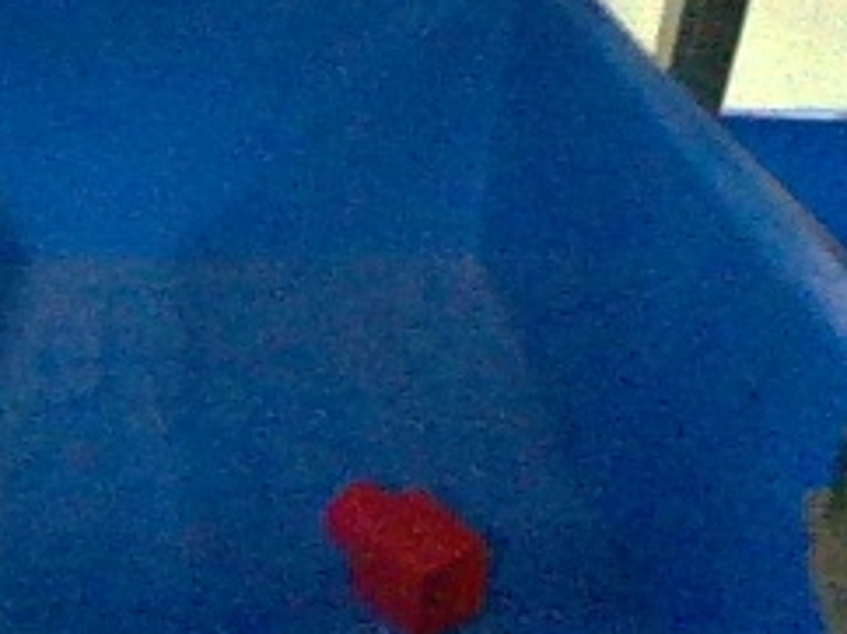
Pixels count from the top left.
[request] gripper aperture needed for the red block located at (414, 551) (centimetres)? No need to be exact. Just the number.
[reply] 6
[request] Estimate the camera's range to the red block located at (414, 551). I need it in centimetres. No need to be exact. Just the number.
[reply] 48
